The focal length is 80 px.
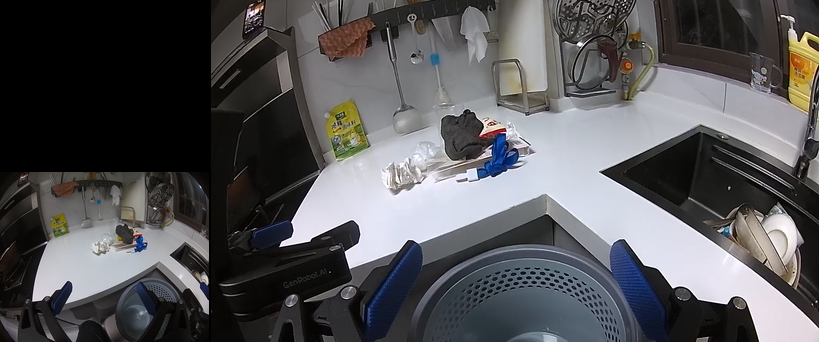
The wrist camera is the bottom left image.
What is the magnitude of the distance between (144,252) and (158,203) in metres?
0.51

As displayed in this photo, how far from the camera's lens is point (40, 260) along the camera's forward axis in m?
0.32

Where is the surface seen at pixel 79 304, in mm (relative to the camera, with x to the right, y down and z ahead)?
(-69, 126, 191)

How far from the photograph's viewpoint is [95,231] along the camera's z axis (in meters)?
0.54

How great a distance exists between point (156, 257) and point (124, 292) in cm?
19.7

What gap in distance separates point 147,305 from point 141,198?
2.086 ft

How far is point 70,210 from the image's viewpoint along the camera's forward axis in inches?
19.86

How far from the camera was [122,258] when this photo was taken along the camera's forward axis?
0.29m

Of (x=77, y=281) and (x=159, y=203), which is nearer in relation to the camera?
(x=77, y=281)

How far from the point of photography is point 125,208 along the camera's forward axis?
0.58 m

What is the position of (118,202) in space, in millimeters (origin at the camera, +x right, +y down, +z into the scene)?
(113, -470, 535)

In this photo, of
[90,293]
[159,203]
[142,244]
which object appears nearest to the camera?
[90,293]

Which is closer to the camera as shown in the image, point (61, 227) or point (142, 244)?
point (142, 244)

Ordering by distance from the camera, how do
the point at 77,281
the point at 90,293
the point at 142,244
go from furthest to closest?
the point at 142,244
the point at 77,281
the point at 90,293

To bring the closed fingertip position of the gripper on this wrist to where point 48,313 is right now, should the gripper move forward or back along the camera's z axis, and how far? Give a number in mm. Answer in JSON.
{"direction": "back", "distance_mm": 88}

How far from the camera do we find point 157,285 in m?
0.28

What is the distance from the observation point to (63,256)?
32.8 centimetres

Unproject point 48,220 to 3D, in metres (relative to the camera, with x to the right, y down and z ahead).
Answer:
(-0.445, -0.307, 0.467)

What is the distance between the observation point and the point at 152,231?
535mm

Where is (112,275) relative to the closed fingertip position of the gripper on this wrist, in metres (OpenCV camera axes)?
(0.023, 0.012, 0.103)

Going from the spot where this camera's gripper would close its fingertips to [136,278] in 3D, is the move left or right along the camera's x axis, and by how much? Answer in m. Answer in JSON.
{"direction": "right", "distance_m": 0.105}

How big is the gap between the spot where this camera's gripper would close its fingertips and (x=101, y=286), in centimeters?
8.4

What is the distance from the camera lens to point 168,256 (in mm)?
283

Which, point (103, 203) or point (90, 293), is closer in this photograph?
point (90, 293)

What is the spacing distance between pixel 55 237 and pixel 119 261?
544mm

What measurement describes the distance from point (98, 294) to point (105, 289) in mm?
23
